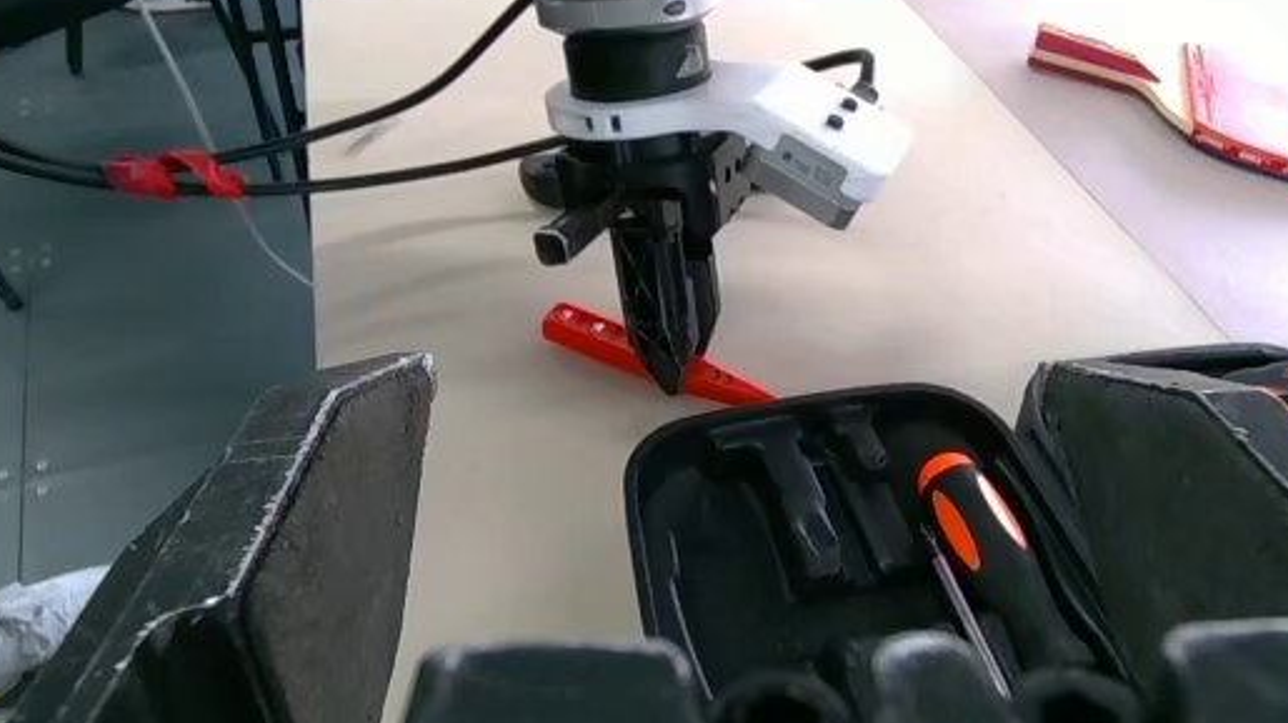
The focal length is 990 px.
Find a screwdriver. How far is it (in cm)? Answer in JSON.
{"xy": [981, 539], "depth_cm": 30.3}
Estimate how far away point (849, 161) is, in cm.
31.0
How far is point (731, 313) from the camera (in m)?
0.397
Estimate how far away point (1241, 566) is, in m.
0.069
